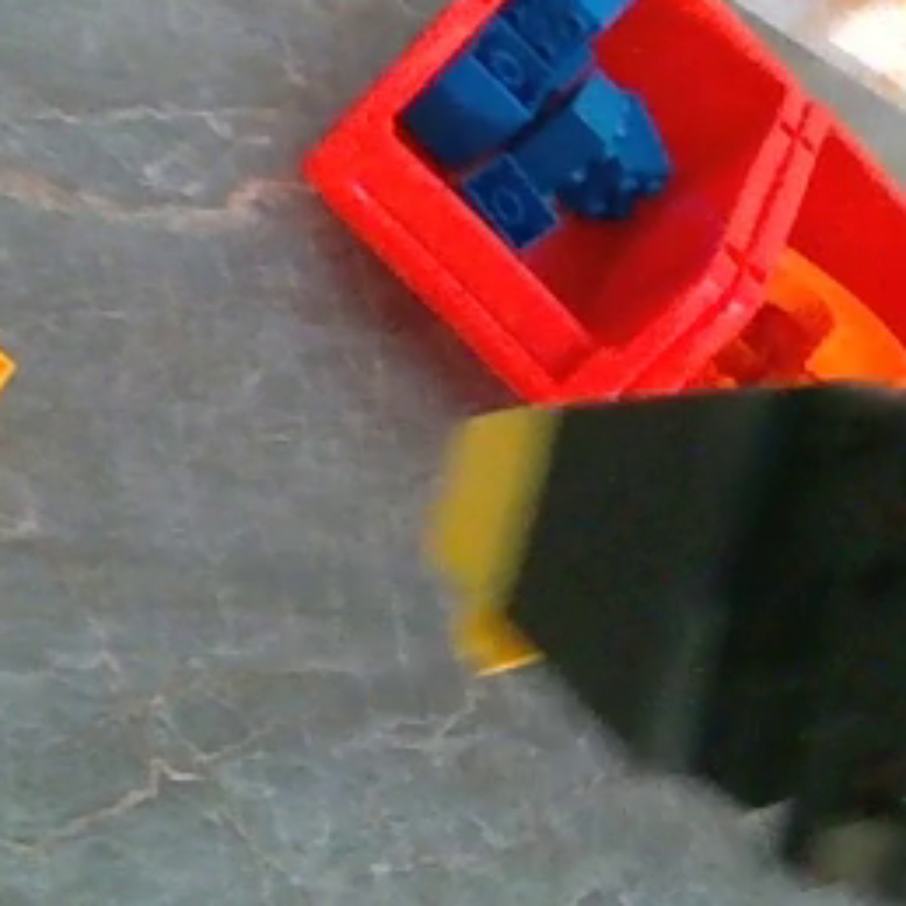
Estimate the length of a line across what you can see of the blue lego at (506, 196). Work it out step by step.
Real span ≈ 3.2 cm
Endpoints: (480, 171), (545, 235)
Span in the image = √((545 − 480)² + (235 − 171)²) = 91 px
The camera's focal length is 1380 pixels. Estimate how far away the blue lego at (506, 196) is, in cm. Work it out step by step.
Depth = focal length × real span ÷ span in the image = 1380 × 3.2 ÷ 91 = 48.5 cm
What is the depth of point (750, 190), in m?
0.454
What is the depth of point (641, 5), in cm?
51.5
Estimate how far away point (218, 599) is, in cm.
36.0
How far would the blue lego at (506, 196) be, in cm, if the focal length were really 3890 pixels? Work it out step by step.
Depth = focal length × real span ÷ span in the image = 3890 × 3.2 ÷ 91 = 136.8 cm
